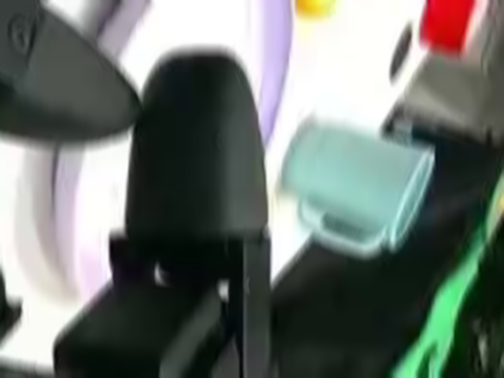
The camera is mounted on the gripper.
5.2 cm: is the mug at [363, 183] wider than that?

yes

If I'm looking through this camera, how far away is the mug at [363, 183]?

~53.5 cm

